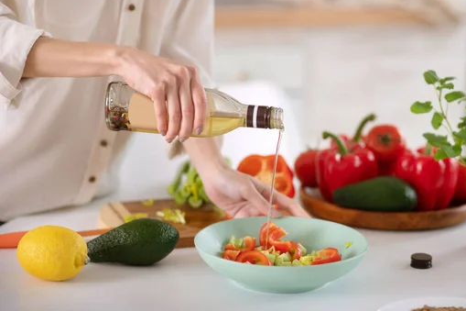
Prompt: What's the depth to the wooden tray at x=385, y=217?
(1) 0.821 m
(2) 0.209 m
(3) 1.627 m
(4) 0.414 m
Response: 3

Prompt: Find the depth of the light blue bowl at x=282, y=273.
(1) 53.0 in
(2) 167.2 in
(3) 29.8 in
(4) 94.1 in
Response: 1

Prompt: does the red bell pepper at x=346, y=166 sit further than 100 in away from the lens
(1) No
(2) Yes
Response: 1

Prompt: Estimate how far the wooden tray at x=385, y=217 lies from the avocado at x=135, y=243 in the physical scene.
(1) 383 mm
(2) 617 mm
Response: 1

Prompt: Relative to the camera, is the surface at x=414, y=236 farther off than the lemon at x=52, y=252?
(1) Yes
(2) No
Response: 1

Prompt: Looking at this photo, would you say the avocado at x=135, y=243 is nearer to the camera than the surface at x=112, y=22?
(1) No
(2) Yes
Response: 2

